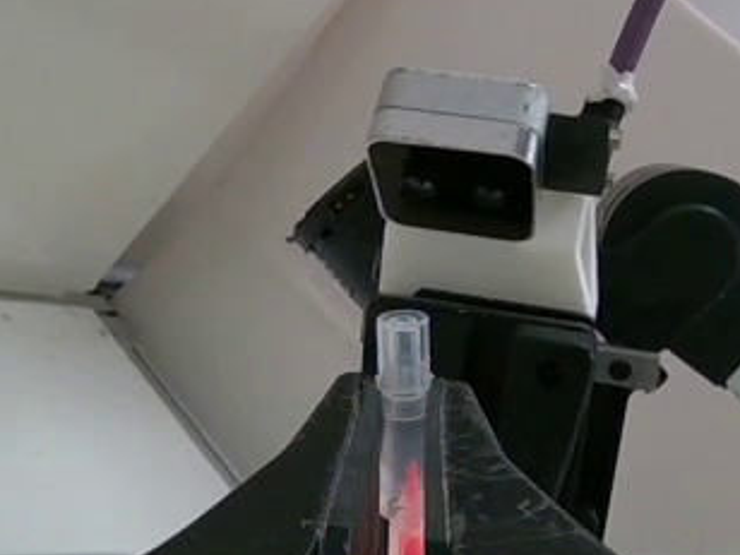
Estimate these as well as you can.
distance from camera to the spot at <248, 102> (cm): 86.0
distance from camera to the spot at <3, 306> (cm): 77.2
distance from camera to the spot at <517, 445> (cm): 23.0
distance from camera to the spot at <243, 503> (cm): 9.4
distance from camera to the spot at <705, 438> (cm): 72.5
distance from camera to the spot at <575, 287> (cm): 24.9
